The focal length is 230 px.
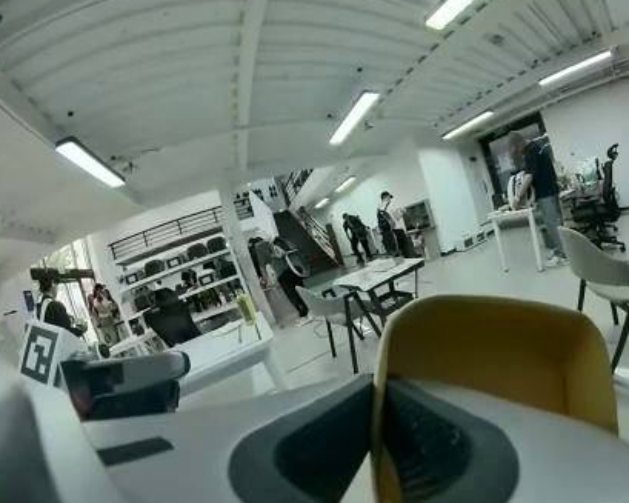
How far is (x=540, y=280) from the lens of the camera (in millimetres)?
1655

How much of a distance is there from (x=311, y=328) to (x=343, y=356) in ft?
3.842

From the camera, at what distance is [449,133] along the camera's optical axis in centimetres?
386.2

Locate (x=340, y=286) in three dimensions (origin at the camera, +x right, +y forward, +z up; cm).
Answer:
(22.7, 205.7, -31.7)

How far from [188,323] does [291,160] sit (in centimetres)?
354.8

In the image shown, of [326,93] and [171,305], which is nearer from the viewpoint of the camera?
[171,305]

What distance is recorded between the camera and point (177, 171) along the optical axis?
12.137 feet

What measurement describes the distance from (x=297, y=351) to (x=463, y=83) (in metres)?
4.647

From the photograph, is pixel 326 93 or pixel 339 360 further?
pixel 326 93

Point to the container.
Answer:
(499, 357)

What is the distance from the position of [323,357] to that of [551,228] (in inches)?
113.72

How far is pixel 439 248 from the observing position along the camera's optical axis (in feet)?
14.515

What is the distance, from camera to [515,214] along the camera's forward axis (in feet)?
6.426

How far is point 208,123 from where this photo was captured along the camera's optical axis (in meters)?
2.755

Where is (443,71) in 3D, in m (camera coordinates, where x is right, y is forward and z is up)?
(1.655, 2.477, 2.625)

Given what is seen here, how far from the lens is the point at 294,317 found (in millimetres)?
4039

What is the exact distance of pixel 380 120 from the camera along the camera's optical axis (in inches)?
133.72

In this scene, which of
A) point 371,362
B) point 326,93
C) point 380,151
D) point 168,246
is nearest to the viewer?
point 371,362
